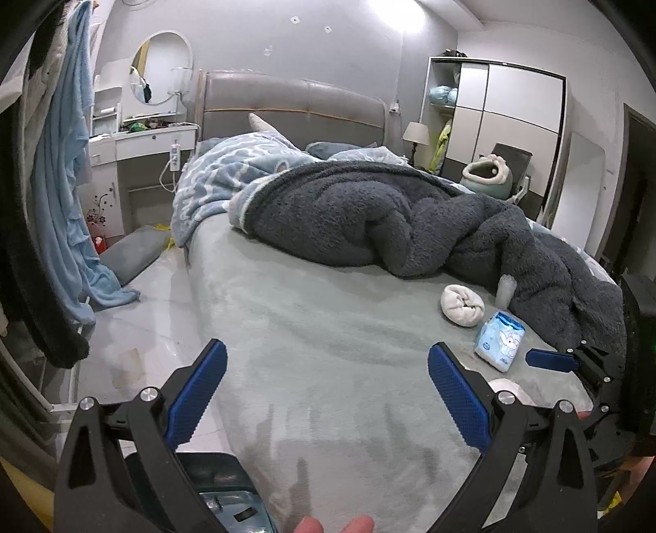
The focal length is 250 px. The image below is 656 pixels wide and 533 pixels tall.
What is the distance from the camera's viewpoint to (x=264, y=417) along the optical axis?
0.204 metres

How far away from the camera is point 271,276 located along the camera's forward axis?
374 mm

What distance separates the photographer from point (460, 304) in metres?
0.313

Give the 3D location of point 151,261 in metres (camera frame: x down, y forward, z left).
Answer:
(-0.051, 1.081, 0.902)

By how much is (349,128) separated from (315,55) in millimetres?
685

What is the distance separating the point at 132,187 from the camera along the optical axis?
1.200 metres

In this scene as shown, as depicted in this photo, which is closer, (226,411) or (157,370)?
(226,411)

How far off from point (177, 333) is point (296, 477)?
2.574 ft

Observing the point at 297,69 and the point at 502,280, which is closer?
the point at 502,280

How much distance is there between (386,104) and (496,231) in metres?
2.177

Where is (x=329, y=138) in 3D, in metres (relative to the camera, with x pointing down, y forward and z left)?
(-0.973, 1.669, -0.022)

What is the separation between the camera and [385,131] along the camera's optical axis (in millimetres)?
1923

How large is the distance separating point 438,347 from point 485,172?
2059 mm

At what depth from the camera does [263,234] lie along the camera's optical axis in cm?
43.4

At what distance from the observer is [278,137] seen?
111.3cm

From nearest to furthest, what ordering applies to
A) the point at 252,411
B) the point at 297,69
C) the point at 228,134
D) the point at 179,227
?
the point at 252,411 → the point at 179,227 → the point at 228,134 → the point at 297,69

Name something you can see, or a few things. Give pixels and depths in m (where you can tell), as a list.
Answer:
- white dressing table (139, 160)
- wardrobe (512, 122): 1.413 m
- tissue pack (499, 340): 0.261 m

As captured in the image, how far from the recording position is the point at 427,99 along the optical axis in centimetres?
207.2
